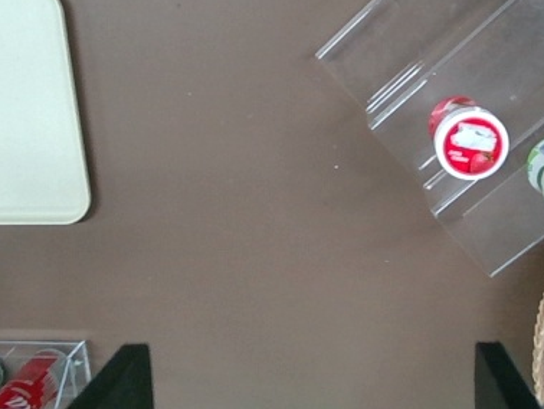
Input: The rack at (531, 41) is how far from the camera? Report lengths in centimetres. If it isn't there, say skip.
Output: About 44.5 cm.
Input: I'm wondering how far the spot at pixel (174, 164) is from the spot at pixel (89, 354). Report lengths in centimetres.
Output: About 27.4 cm.
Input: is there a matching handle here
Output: No.
Input: Looking at this photo, what's the depth of the spot at pixel (48, 396)? Report lengths in centimetres.
Output: About 68.0 cm.
